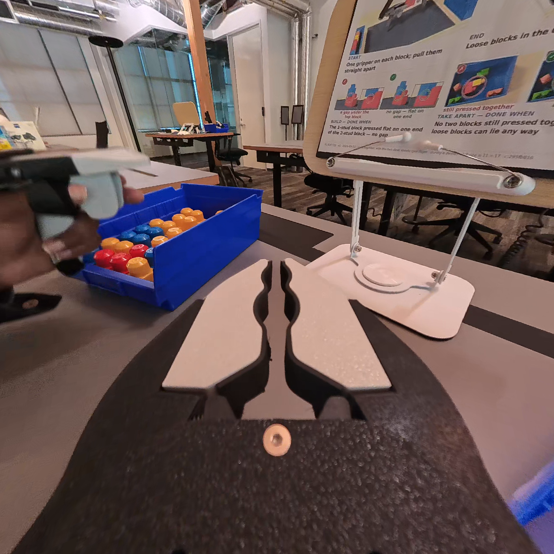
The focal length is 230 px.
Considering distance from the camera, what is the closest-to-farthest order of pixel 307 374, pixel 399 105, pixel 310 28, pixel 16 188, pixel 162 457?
pixel 162 457, pixel 307 374, pixel 16 188, pixel 399 105, pixel 310 28

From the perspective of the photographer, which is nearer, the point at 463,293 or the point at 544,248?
the point at 463,293

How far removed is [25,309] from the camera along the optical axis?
27.6cm

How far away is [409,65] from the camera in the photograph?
259 millimetres

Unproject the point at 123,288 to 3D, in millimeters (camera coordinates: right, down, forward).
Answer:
(-201, 15, 304)

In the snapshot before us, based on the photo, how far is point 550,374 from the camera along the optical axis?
231mm

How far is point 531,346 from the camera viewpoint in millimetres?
260

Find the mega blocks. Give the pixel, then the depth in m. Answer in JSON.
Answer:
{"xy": [144, 239], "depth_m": 0.388}

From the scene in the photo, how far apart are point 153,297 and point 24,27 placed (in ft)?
24.968

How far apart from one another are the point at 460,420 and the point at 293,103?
5.943 m

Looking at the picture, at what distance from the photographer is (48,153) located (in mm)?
188

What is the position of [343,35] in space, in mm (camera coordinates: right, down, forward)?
(88, -317, 306)

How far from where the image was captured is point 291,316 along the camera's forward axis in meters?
0.105

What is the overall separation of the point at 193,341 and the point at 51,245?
23.2cm

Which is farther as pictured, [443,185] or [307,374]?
[443,185]

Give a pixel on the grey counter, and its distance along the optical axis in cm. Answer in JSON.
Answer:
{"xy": [59, 344], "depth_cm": 27.6}

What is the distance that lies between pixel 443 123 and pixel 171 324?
31.9 centimetres

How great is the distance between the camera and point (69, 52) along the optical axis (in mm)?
4781

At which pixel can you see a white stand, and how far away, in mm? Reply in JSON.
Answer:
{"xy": [389, 288], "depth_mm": 341}

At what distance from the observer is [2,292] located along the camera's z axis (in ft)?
0.761

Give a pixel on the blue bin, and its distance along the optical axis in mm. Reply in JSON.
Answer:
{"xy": [203, 264], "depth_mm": 354}
